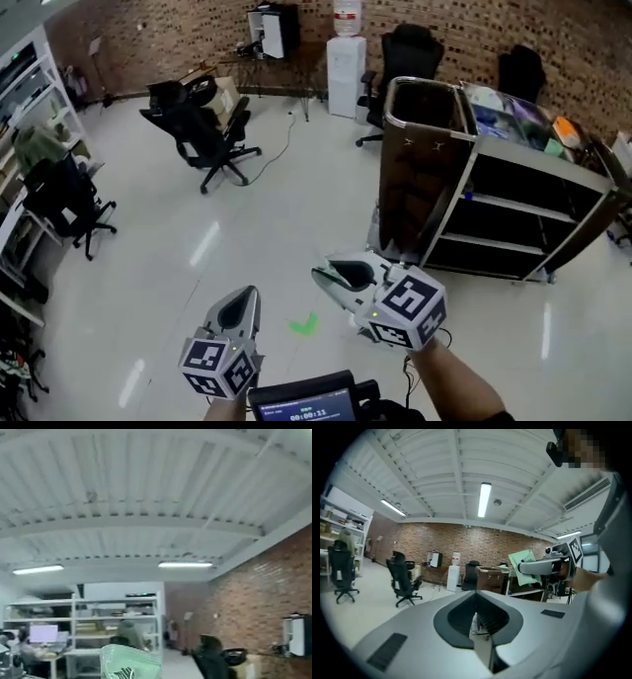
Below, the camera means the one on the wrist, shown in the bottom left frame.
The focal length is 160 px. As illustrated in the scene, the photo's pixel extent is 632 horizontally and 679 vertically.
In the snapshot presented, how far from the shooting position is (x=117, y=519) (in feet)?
13.440

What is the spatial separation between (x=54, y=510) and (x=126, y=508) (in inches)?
67.14

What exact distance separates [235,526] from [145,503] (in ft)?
8.120

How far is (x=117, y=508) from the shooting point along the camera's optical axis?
3.886m

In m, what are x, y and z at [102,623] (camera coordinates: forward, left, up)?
(5.413, 1.978, -2.501)

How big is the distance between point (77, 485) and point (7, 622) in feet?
19.211

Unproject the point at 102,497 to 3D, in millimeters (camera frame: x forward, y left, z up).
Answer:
(3524, 1105, 1253)

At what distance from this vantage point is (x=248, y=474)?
3.023 m

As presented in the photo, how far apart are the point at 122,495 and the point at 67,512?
1.403 meters

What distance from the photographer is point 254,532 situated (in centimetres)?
449.8

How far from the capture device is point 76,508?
12.037ft

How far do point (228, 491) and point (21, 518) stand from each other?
4.798m

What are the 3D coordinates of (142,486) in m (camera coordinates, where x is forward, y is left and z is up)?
(3.392, 0.237, 1.358)

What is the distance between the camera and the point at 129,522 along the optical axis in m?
4.099

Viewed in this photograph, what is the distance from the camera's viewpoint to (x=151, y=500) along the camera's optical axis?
376.2 cm

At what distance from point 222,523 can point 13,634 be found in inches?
234.45

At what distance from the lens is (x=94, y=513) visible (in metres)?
3.947

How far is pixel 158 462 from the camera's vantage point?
2.922 metres
